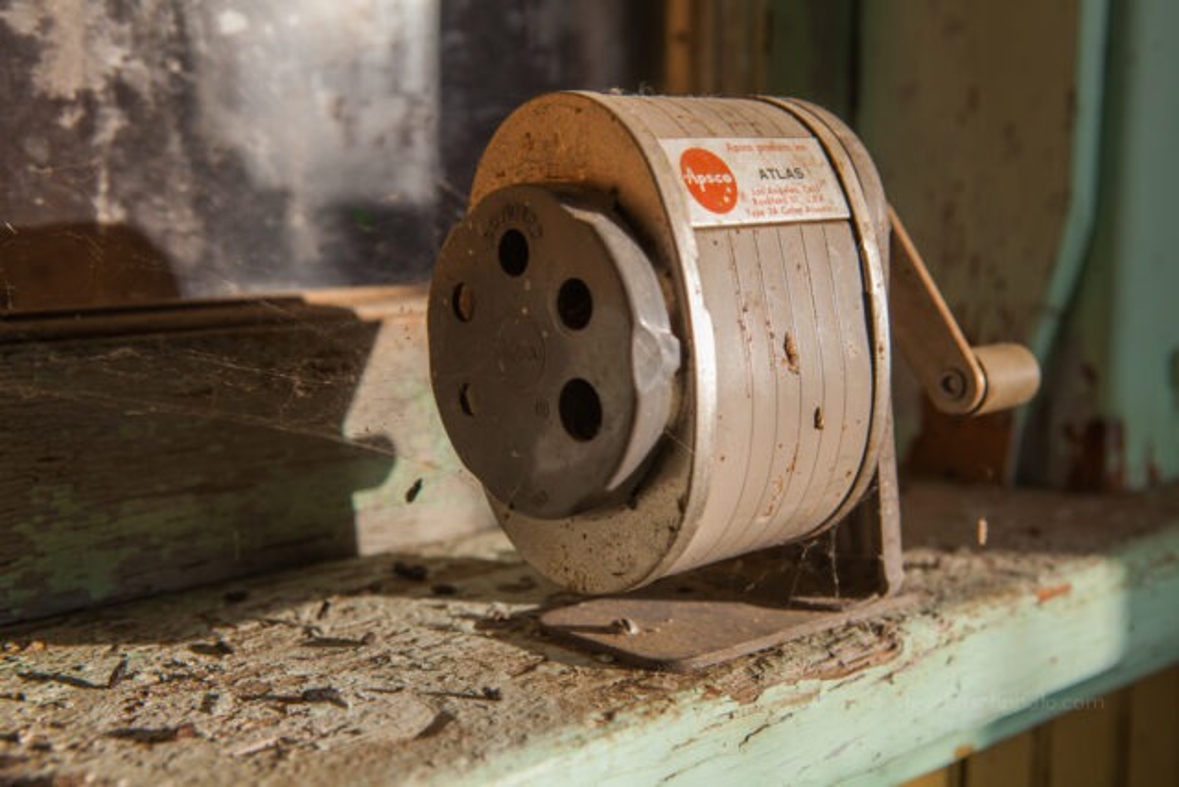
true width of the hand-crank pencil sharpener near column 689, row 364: 8 centimetres
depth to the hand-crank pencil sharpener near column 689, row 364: 31 centimetres
